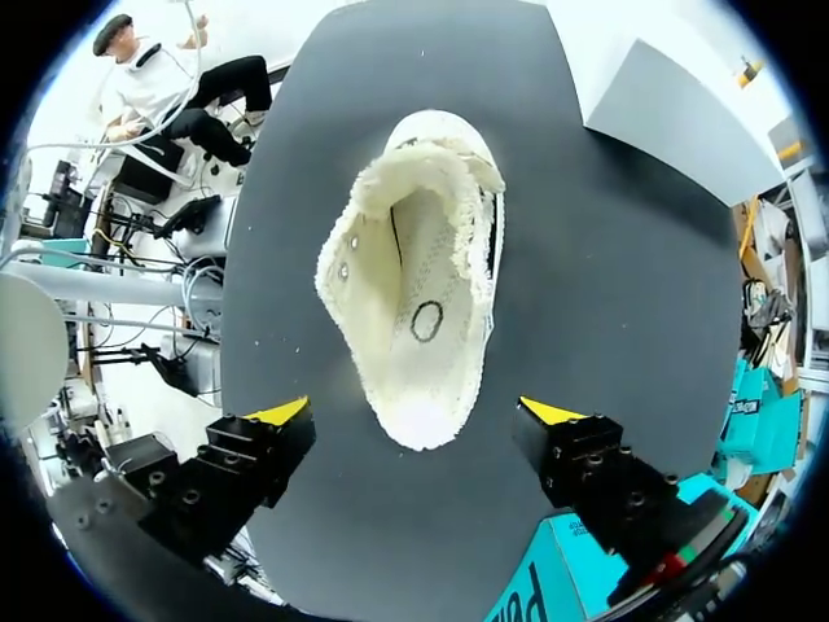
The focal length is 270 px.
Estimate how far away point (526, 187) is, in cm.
21.2
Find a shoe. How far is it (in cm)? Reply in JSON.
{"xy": [415, 293], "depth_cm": 21.2}
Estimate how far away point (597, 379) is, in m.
0.20
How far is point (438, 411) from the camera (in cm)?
20.2
